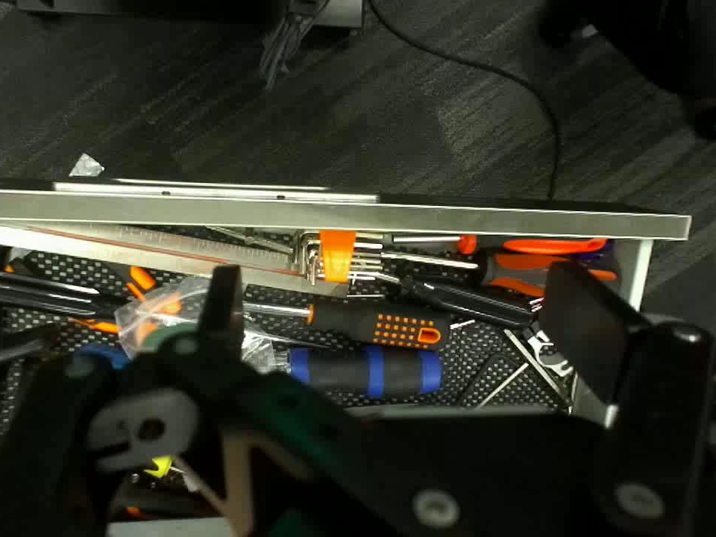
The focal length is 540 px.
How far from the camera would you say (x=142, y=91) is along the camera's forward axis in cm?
108.6

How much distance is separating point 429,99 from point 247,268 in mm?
926

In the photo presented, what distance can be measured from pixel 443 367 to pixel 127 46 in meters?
0.971

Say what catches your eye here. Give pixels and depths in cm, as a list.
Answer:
- orange-dotted screwdriver (388,324): 40.3 cm
- blue-black handle (365,371): 40.7 cm

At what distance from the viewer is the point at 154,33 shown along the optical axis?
1067mm

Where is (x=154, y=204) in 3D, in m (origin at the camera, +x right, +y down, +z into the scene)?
(-0.122, -0.038, 0.319)

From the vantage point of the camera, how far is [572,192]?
1310mm

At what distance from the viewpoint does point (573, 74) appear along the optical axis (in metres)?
1.247

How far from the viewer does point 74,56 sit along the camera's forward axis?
104.8 centimetres

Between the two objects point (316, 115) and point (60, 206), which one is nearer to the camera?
point (60, 206)

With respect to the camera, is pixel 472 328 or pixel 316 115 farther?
pixel 316 115

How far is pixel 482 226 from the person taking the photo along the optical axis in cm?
36.9

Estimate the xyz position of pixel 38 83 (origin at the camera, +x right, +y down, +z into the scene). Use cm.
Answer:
(-64.3, -37.2, 104.8)

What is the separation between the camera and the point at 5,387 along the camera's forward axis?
378 mm

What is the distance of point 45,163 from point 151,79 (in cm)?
28.4

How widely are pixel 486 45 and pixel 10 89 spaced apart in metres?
0.994

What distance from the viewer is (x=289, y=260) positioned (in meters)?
0.391

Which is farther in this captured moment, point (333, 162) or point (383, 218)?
point (333, 162)
